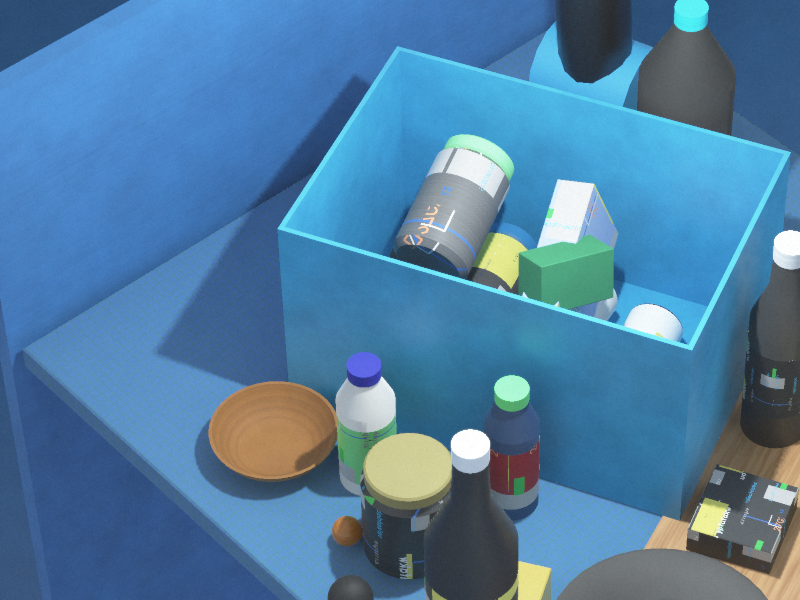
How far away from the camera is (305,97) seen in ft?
9.390

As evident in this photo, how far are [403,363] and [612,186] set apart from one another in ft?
0.904

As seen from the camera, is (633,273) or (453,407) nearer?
(453,407)

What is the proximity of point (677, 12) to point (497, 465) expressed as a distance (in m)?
0.432

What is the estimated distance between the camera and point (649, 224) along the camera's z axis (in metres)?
2.731

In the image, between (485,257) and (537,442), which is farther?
(485,257)

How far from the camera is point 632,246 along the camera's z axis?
2760 mm

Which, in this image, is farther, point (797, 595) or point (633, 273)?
point (633, 273)

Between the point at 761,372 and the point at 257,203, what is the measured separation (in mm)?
578

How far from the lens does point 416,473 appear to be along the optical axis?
2501 millimetres

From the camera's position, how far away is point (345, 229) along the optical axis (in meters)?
2.706

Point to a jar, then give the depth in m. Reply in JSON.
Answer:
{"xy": [402, 500], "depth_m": 2.483}

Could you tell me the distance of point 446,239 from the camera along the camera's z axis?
2.613 m

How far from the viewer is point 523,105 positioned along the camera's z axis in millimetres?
2692

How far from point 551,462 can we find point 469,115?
1.128 ft

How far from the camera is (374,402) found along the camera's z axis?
8.364 feet

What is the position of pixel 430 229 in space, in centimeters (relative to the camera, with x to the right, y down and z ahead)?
(2.7, -6.3, 261.6)

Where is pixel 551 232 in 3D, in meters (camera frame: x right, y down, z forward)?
(0.134, -0.060, 2.610)
